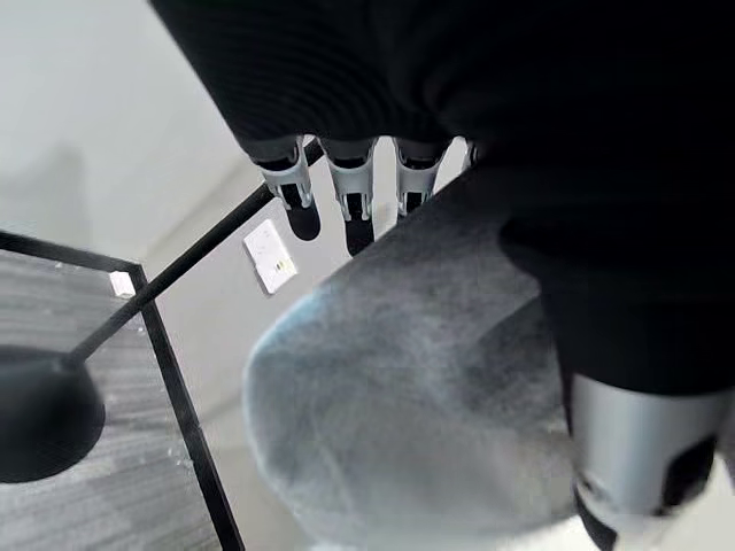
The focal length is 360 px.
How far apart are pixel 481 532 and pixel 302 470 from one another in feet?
0.192

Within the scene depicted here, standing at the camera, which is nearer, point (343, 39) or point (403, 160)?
point (343, 39)

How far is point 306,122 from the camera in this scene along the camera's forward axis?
0.268 ft

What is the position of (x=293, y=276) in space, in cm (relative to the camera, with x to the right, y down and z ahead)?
(-18.4, -4.5, 80.3)

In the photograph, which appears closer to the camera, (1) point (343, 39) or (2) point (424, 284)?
(1) point (343, 39)

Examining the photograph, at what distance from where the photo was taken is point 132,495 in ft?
2.431

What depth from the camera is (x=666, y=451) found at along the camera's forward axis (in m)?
0.062

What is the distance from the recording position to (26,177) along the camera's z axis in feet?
2.369

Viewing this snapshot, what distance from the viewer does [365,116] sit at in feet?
0.256

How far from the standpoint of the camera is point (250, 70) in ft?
0.223

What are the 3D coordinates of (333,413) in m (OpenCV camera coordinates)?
(-0.014, 0.039, 0.119)

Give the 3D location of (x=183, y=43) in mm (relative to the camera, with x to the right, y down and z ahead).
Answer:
(-35, -46, 65)

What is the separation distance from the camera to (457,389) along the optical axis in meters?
0.107

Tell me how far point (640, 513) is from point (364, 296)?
79 mm

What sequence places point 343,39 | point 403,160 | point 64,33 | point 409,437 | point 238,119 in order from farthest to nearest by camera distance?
point 64,33 > point 403,160 > point 409,437 > point 238,119 > point 343,39

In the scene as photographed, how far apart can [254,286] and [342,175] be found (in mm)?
745

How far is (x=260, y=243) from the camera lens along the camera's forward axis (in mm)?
847

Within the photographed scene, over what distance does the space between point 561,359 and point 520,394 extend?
0.033 m

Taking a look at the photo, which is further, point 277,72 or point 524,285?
point 524,285

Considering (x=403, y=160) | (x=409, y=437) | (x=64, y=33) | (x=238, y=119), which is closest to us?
(x=238, y=119)

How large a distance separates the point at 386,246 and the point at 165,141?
871 mm

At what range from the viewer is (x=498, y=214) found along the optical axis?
0.097 meters

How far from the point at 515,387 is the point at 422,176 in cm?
9.4
